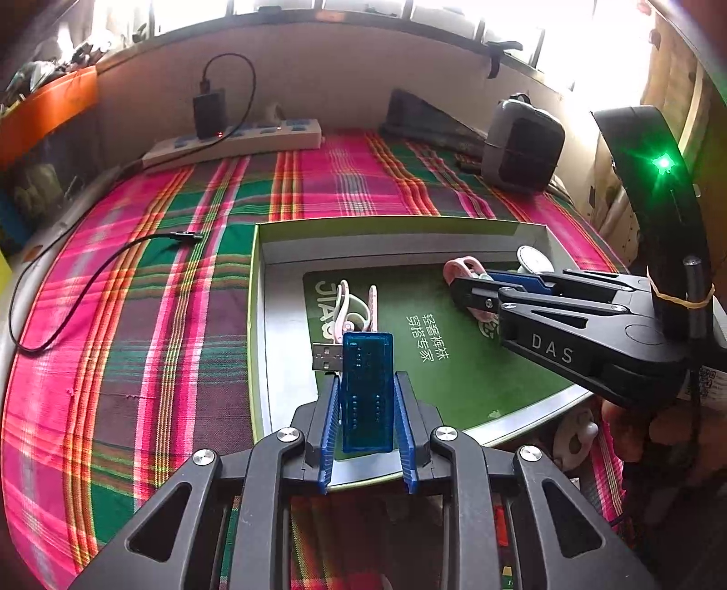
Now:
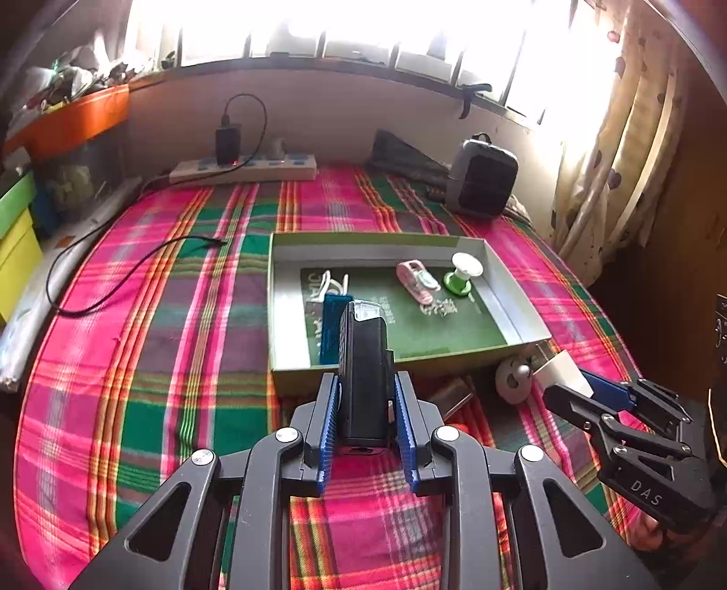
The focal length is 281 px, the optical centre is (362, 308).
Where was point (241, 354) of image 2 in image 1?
[219, 422]
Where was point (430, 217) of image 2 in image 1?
[468, 191]
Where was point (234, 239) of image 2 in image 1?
[212, 234]
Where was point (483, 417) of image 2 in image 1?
hidden
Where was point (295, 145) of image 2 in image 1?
[293, 109]
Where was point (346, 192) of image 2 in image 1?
[360, 161]
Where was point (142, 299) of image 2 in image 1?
[96, 333]
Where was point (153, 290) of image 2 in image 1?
[108, 318]
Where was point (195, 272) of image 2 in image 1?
[158, 288]
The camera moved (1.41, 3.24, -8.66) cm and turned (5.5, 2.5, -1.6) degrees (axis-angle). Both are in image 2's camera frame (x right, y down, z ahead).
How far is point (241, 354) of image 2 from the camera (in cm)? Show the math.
Match in image 1: (219, 422)
Lens distortion: too large to triangulate
Estimated depth ≈ 19.5 cm
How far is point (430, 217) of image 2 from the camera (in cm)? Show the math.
Match in image 1: (468, 191)
Lens distortion: too large to triangulate
Estimated depth ≈ 41.1 cm
